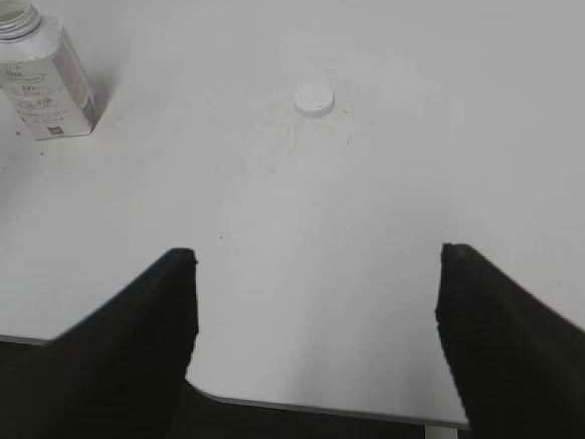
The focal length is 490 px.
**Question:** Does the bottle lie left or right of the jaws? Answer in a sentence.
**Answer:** The bottle lies to the gripper's left.

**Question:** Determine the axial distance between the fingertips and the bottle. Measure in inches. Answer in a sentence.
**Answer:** Along where the gripper points, the separation between its tips and the bottle is 12 inches.

